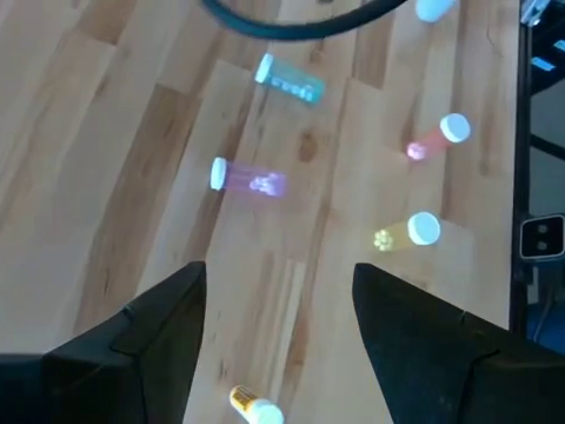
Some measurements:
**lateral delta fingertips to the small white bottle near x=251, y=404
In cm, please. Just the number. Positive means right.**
-1.1

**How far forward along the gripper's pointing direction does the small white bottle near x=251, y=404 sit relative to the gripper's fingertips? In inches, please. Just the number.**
3.6

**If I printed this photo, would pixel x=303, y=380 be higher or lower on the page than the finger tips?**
lower

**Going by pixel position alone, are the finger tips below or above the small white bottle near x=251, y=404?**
above

